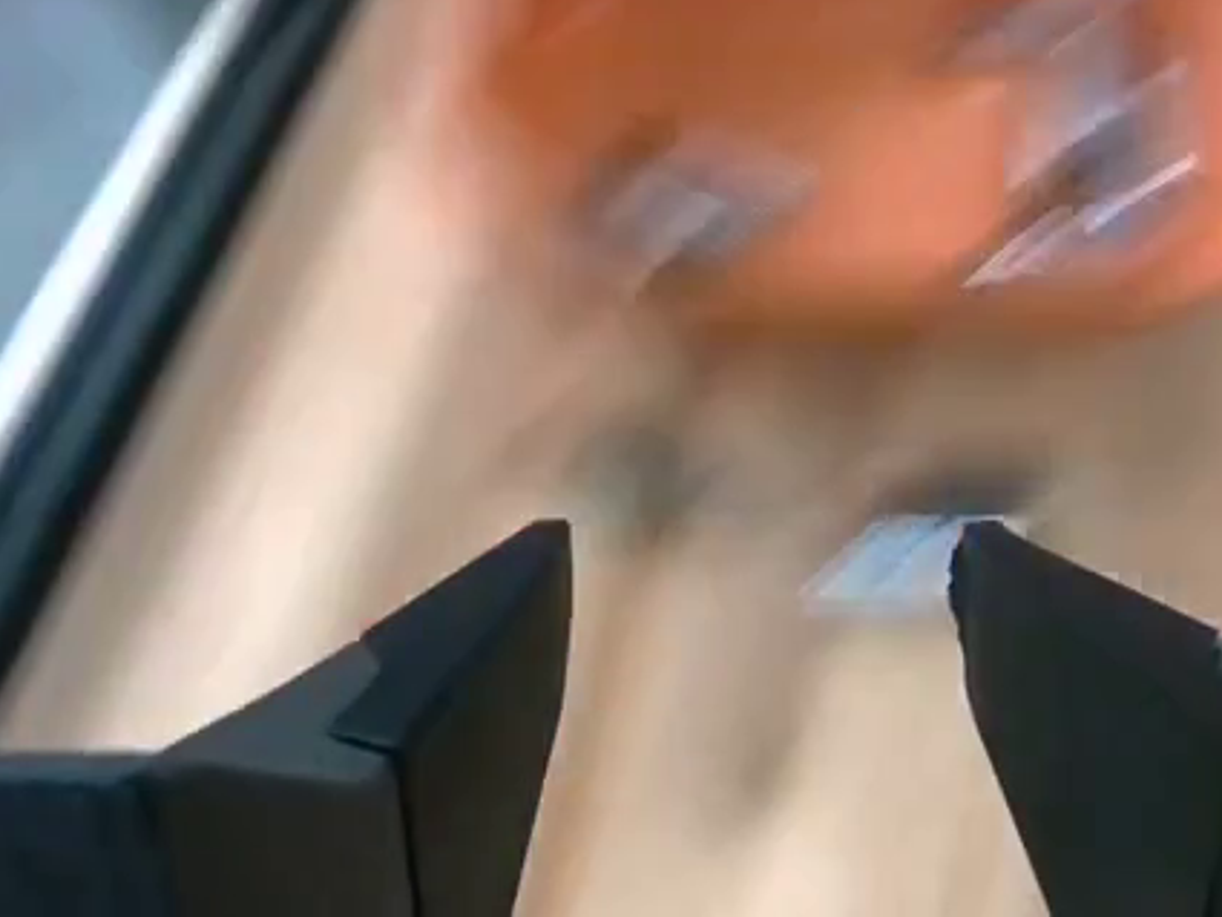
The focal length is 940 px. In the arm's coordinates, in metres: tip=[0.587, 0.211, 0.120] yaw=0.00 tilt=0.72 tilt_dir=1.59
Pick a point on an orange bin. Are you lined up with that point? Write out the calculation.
Orange bin: at (912, 142)
Going straight down, the gripper lands at: (742, 673)
Error right in the image ~ 0.051 m
Error up in the image ~ 0.146 m
Image right, in the arm's axes = (cos(yaw), sin(yaw)) = (cos(0.00), sin(0.00)) = (1.000, 0.000)
Image up, in the arm's axes = (-sin(yaw), cos(yaw)) = (0.000, 1.000)
Move = error right * image right + error up * image up = 0.051 * (1.000, 0.000) + 0.146 * (0.000, 1.000) = (0.051, 0.146) m
Goal = tip + move = (0.587, 0.211) + (0.051, 0.146) = (0.638, 0.357) m
Length of the move = sqrt(0.051**2 + 0.146**2) = 0.155 m
Lined up (within 0.02 m)? 0.155 >= 0.02, so no
